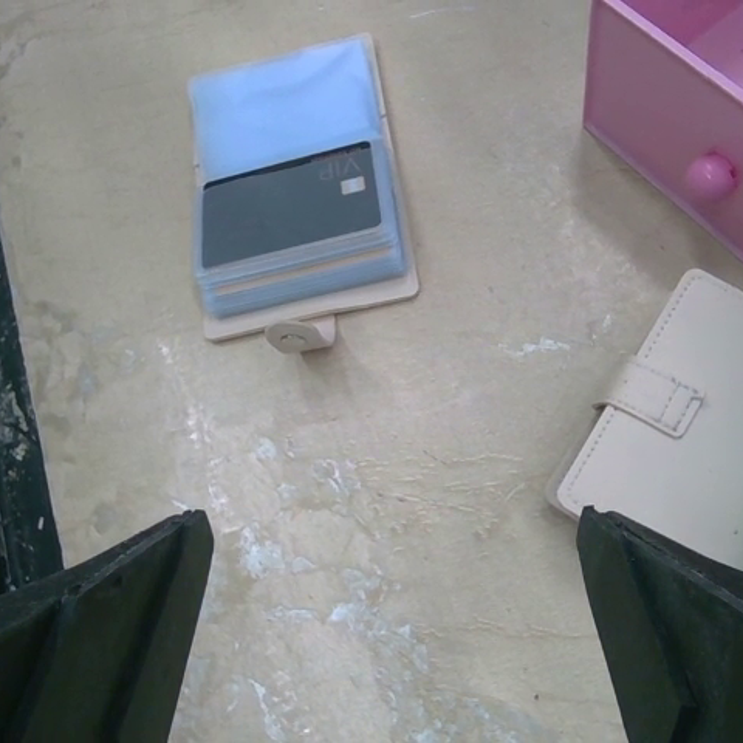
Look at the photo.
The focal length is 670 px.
the fingertips are the origin. camera axes are x right, y down, z forward. where is the dark grey credit card, in metres? [-0.047, -0.119, 0.168]
